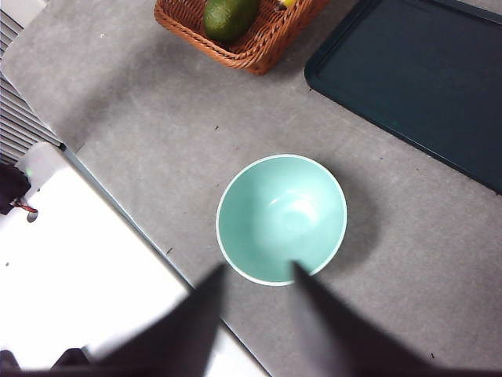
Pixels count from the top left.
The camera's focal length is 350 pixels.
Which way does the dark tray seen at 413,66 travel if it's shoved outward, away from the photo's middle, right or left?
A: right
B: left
A: right
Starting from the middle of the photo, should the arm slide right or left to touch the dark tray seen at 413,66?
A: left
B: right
B: right
